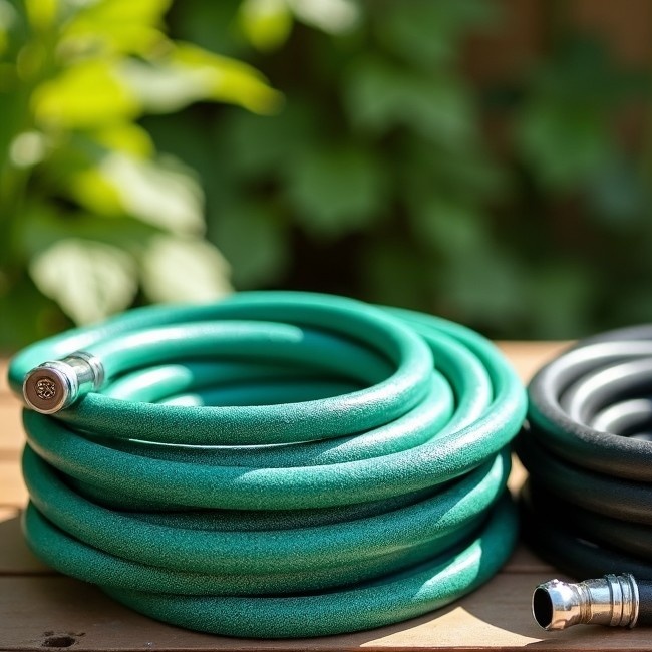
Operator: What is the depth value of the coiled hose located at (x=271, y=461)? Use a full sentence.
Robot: The coiled hose located at (x=271, y=461) lies at roughly 77.0 cm from the camera.
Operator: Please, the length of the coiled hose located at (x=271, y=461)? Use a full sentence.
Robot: Physically, the coiled hose located at (x=271, y=461) is about 24.1 cm in length.
